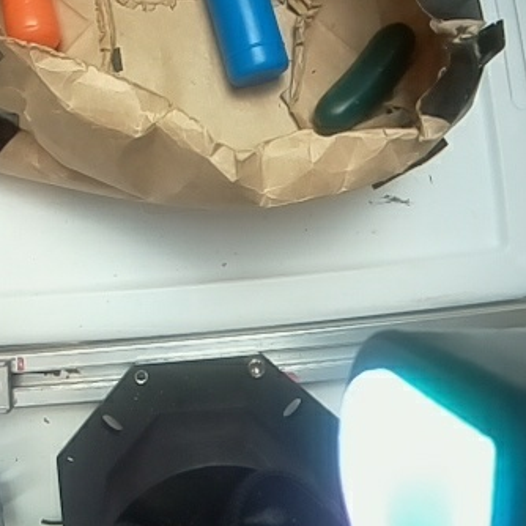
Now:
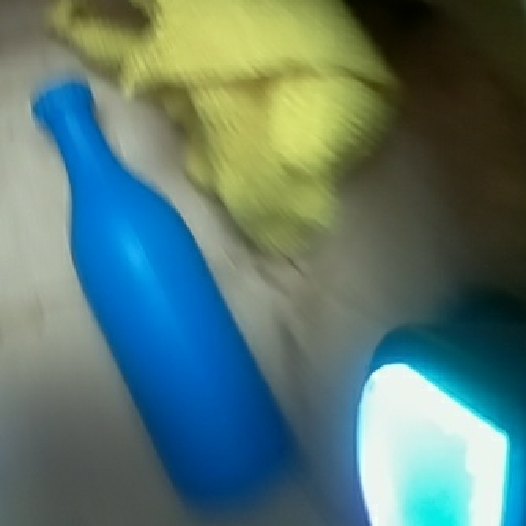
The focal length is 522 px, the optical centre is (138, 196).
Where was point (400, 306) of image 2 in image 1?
[354, 30]
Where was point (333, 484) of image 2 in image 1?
[302, 105]
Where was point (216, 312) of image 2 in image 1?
out of view
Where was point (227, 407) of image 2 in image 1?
[262, 33]
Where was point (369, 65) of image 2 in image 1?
out of view
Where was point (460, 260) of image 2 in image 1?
[387, 10]
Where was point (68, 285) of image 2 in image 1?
out of view
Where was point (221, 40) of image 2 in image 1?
out of view
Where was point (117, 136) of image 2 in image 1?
out of view
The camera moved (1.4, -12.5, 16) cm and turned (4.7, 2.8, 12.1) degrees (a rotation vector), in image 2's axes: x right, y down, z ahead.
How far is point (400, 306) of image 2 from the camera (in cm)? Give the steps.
Match in image 1: (354, 30)
Lens distortion: too large to triangulate
Depth ≈ 14.6 cm
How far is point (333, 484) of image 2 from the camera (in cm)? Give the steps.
Match in image 1: (302, 105)
Lens distortion: too large to triangulate
Depth ≈ 14.1 cm
